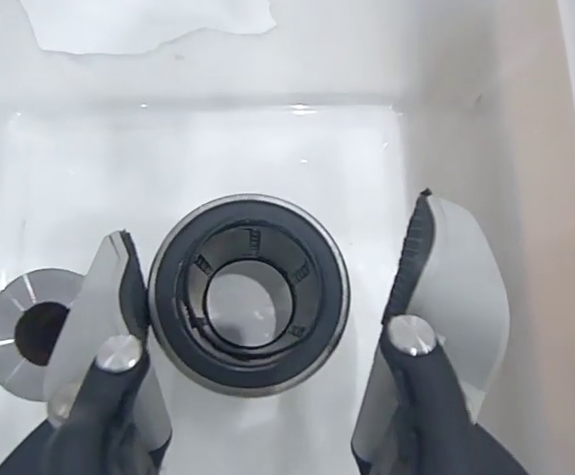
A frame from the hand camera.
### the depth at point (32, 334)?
about 136 mm

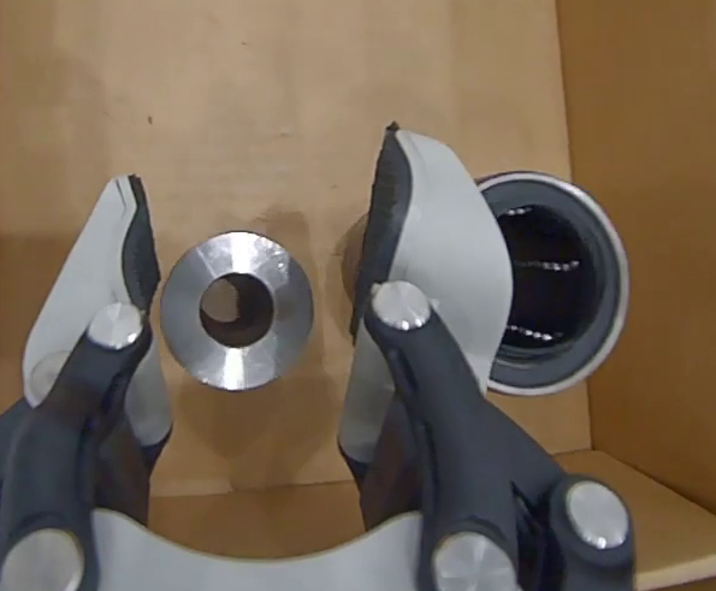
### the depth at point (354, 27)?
about 191 mm

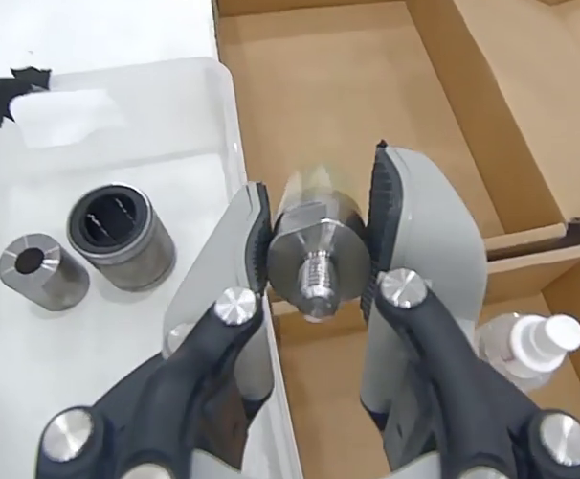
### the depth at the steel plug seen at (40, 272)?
about 303 mm

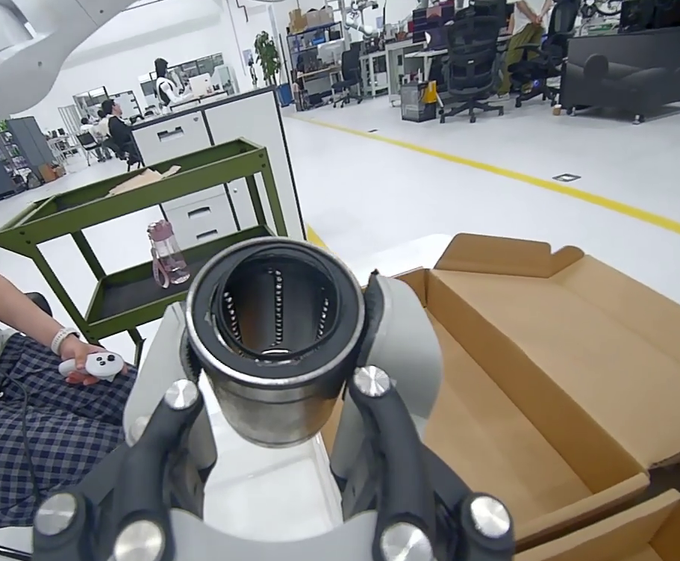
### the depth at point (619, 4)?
about 3313 mm

